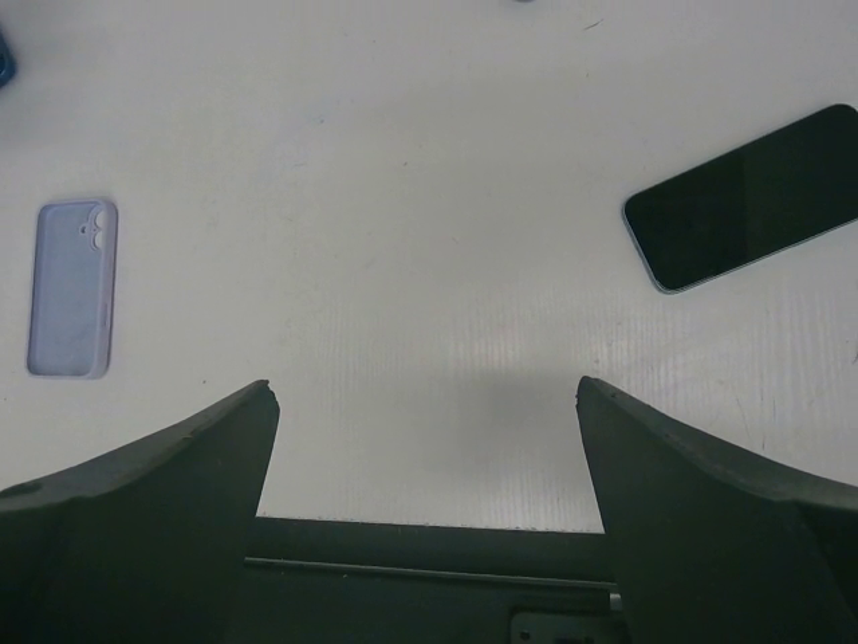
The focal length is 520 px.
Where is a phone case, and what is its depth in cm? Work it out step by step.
Location: (75, 231)
Opposite edges: (66, 376), (80, 201)
Size in the image = sqrt((80 - 66)^2 + (376 - 201)^2) = 176 px
Actual size: about 15.4 cm
Depth = focal length * actual size / size in the image = 520 * 15.4 / 176 = 45.5 cm
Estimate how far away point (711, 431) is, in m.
0.330
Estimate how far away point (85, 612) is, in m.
0.067
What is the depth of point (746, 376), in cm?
32.7
